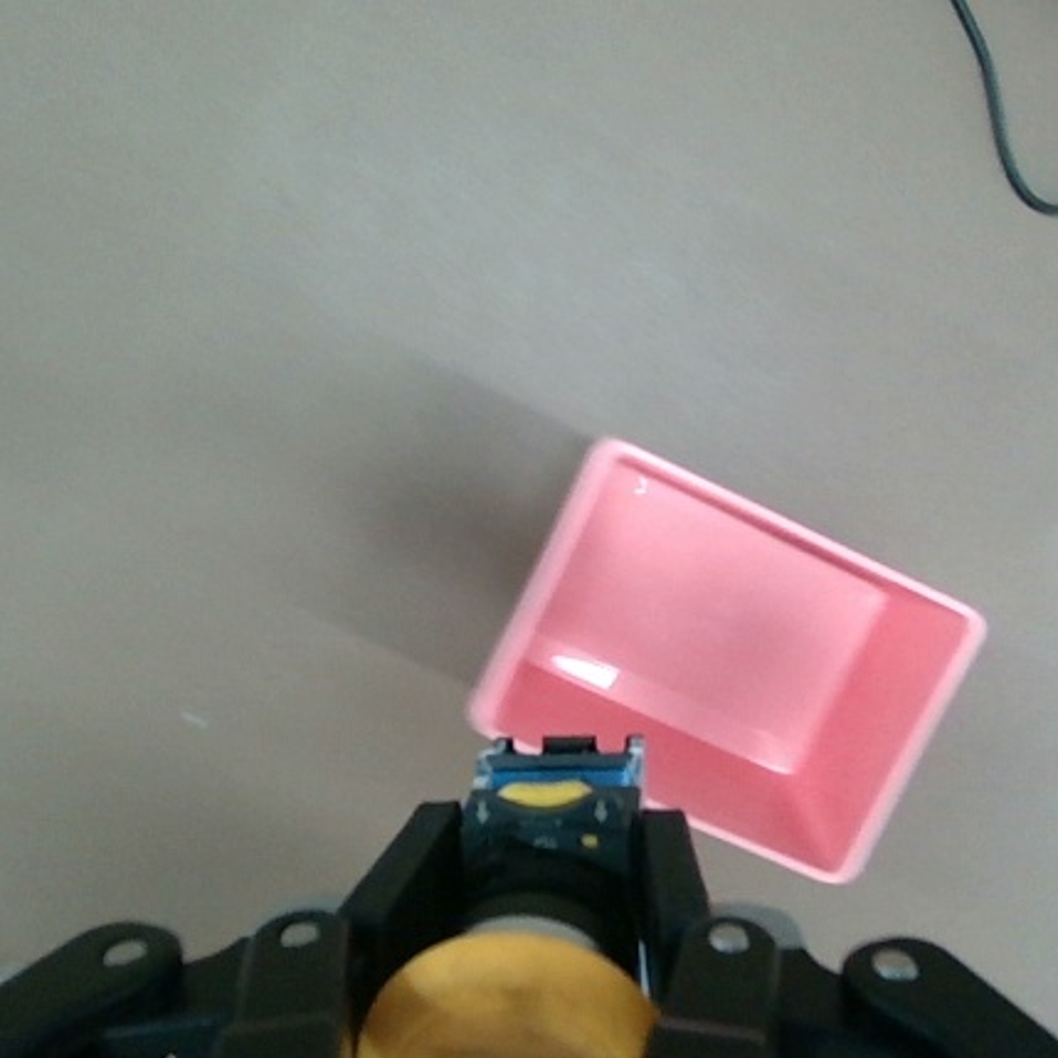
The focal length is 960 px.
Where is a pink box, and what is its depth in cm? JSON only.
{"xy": [723, 664], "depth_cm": 39.3}
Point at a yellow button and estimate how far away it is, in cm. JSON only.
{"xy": [506, 1027], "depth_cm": 10.7}
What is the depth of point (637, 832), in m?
0.149
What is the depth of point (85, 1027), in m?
0.098
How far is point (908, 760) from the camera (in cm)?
33.4
